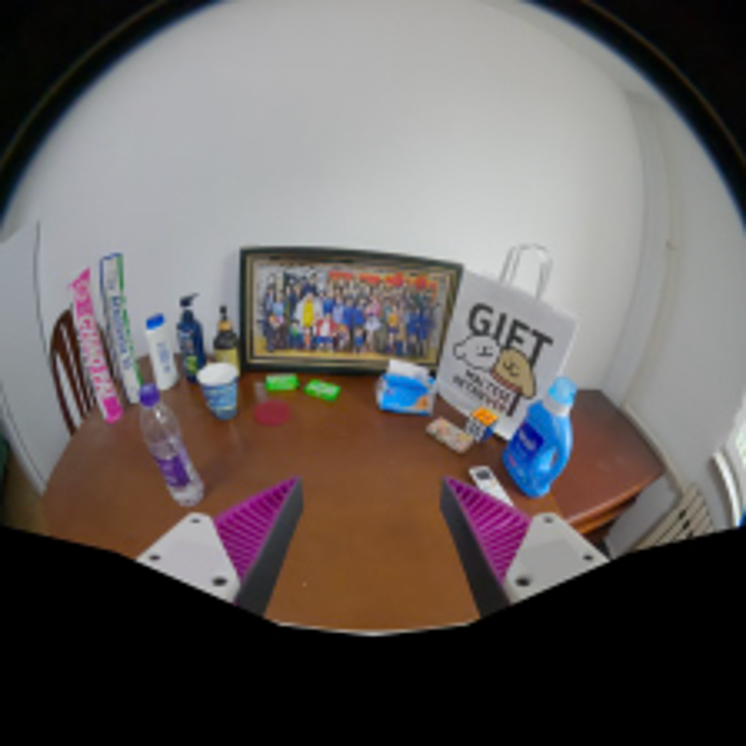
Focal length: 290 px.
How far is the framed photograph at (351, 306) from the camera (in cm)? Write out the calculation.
Physical size ~ 32.9 cm
Opposite edges: (351, 251), (351, 371)
Size in pixels = 371 - 251 = 120 px
Distance = focal length * physical size / size in pixels = 290 * 32.9 / 120 = 79.5 cm
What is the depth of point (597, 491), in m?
0.549
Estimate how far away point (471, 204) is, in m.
0.717
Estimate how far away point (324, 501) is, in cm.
46.5
